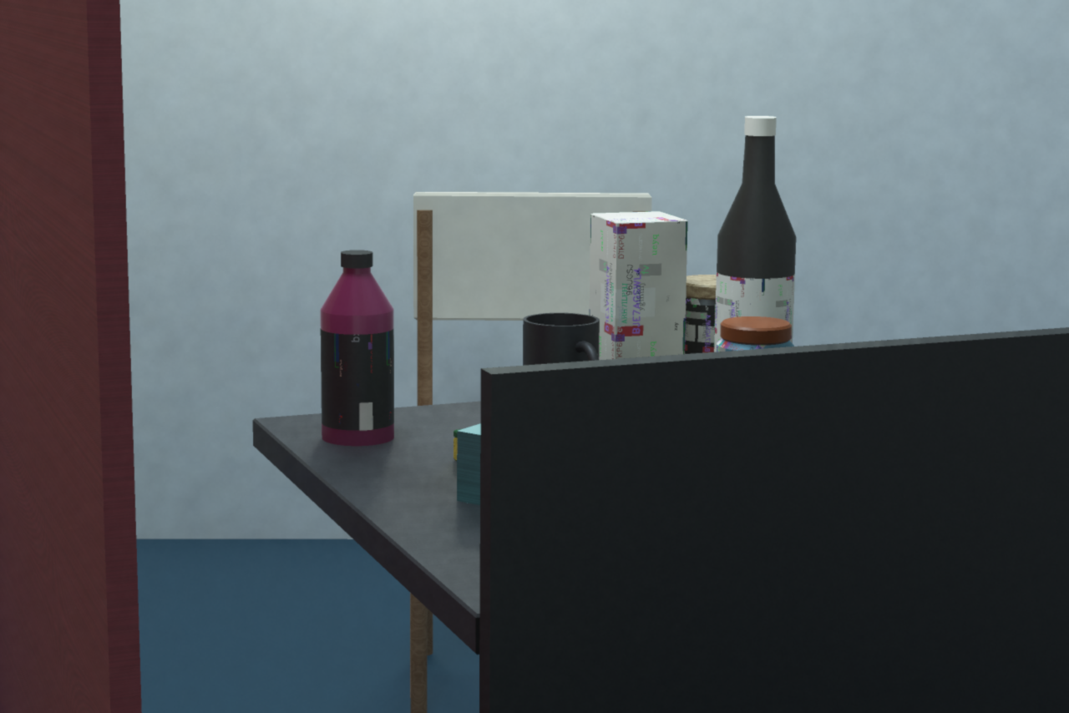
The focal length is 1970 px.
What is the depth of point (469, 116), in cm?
416.8
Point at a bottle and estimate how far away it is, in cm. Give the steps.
Location: (357, 357)
Endpoints: (357, 250), (357, 445)
Span in the image = 445 - 250 = 195 px
True span: about 18.2 cm
Depth = focal length * true span / span in the image = 1970 * 18.2 / 195 = 183.9 cm
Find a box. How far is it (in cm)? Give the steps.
Location: (638, 283)
Endpoints: (590, 284), (686, 286)
Span in the image = sqrt((686 - 590)^2 + (286 - 284)^2) = 96 px
True span: about 9.9 cm
Depth = focal length * true span / span in the image = 1970 * 9.9 / 96 = 203.2 cm
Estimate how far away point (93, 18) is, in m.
1.185
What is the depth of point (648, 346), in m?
1.948
